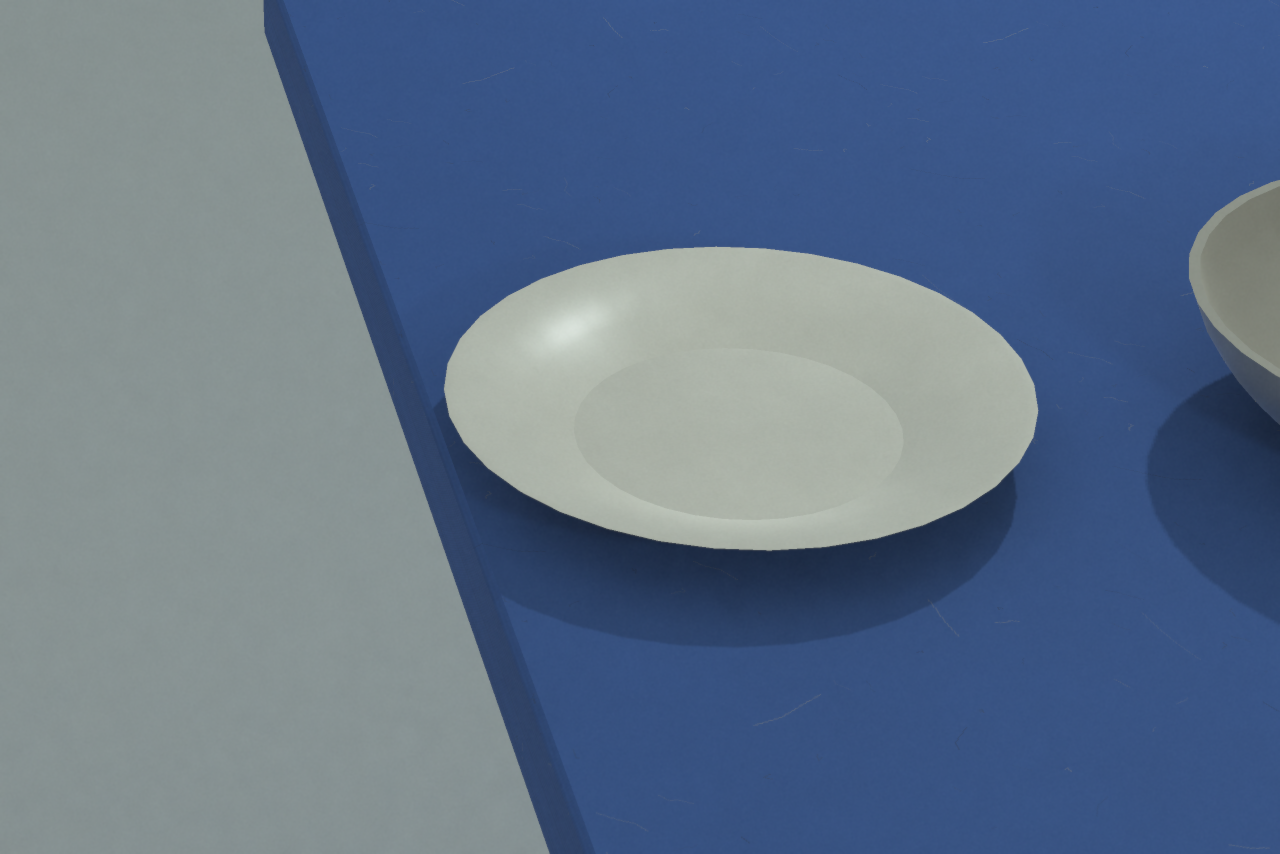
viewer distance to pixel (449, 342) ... 3.0 feet
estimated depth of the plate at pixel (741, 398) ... 2.9 feet
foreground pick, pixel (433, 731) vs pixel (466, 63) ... pixel (466, 63)
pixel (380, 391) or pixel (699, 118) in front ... pixel (699, 118)
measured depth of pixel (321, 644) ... 6.2 feet
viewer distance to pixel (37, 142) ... 7.9 feet
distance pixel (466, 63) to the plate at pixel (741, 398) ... 0.8 feet
